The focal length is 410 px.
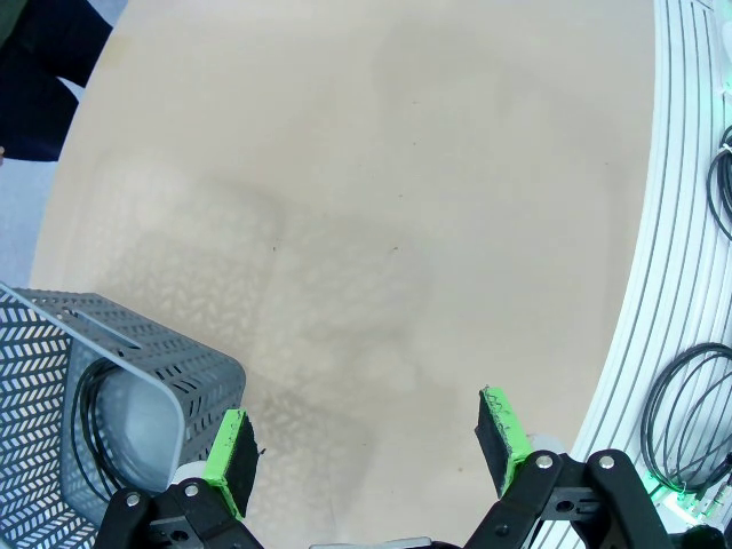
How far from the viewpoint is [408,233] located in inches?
13.10

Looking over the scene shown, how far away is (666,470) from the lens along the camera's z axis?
31.1cm

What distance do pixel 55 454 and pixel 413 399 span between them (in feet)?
1.348

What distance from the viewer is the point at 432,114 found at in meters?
0.330

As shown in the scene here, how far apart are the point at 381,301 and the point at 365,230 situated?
0.059 meters

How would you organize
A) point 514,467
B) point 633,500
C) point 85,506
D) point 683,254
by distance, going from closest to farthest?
point 633,500 < point 514,467 < point 683,254 < point 85,506

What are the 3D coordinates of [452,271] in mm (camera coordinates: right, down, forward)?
(71, -6, 330)

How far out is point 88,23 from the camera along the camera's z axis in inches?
22.30

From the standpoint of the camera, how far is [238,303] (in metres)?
0.346

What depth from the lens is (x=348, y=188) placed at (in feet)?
1.106

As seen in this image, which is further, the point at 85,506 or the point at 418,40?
the point at 85,506

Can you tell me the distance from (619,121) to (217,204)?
377 mm

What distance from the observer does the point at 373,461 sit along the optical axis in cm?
33.6

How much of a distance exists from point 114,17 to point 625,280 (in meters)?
2.039

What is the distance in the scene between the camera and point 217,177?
1.141 feet

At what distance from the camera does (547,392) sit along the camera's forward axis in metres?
0.322

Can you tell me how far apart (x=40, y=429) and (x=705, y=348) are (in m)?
0.687

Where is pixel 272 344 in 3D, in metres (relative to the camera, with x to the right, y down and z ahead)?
(-0.078, 0.056, 0.343)

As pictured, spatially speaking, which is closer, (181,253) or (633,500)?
(633,500)

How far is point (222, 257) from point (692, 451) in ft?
1.675

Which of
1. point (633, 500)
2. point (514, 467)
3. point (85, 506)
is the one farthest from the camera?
point (85, 506)

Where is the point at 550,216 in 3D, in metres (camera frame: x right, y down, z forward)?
(0.156, -0.053, 0.322)

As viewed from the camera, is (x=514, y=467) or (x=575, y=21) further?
(x=575, y=21)
